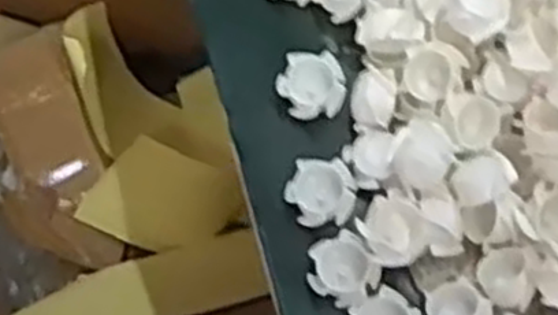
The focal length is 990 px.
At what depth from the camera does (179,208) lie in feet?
3.335

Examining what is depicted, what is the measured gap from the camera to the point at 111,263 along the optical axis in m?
0.998

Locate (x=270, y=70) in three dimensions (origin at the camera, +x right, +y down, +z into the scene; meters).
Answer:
(-0.004, -0.044, 0.505)

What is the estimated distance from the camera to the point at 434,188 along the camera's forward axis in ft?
1.493

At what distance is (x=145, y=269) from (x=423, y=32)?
55.2cm

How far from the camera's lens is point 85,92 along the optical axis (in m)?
1.019

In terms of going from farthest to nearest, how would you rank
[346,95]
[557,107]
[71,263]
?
[71,263]
[346,95]
[557,107]

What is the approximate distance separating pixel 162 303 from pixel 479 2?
0.533m

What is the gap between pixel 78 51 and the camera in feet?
3.311

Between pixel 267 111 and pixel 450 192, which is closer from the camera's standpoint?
pixel 450 192

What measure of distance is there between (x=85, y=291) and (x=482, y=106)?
573 millimetres

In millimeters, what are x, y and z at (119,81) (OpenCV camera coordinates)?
(-172, -82, 1080)

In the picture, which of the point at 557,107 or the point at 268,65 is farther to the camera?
the point at 268,65

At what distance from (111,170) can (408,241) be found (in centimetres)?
61.6

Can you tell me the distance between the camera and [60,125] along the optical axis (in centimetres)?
107.4

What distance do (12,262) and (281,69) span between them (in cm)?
59.6

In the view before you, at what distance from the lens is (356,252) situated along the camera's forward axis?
0.461 meters

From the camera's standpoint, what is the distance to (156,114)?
3.623ft

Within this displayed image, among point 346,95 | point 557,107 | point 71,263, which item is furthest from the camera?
point 71,263

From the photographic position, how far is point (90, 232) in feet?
3.368

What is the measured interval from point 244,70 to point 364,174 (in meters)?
0.089

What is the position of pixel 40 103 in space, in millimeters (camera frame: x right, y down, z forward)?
(-249, -56, 1050)

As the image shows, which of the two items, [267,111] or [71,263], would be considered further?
[71,263]
